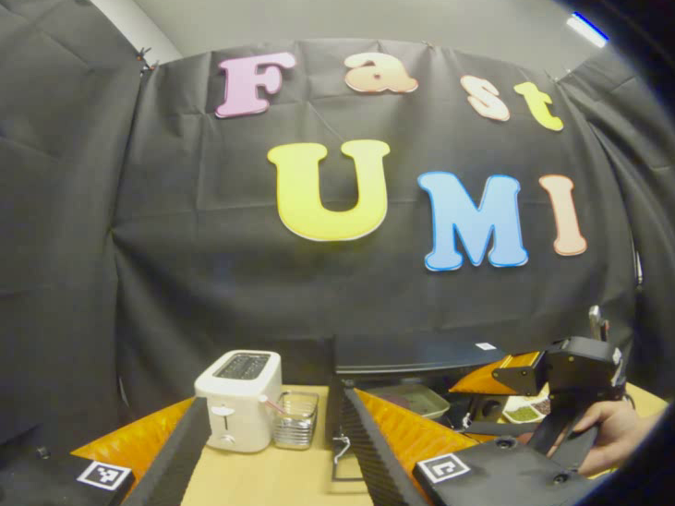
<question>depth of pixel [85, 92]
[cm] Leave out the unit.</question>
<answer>54</answer>
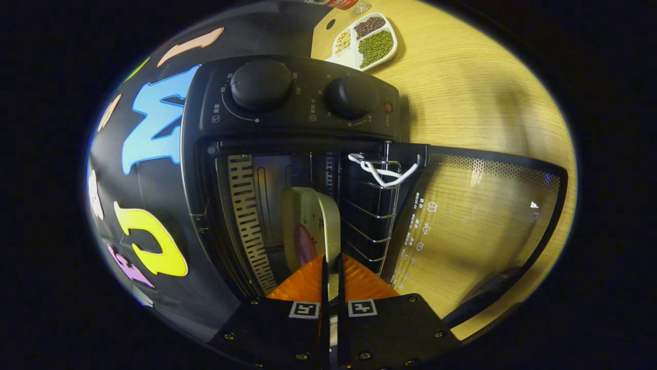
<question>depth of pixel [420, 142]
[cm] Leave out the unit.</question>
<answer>14</answer>
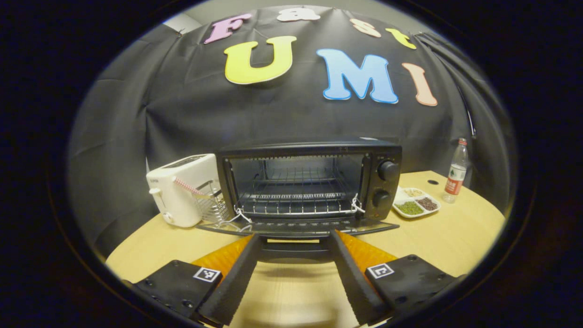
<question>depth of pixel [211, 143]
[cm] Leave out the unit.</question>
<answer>58</answer>
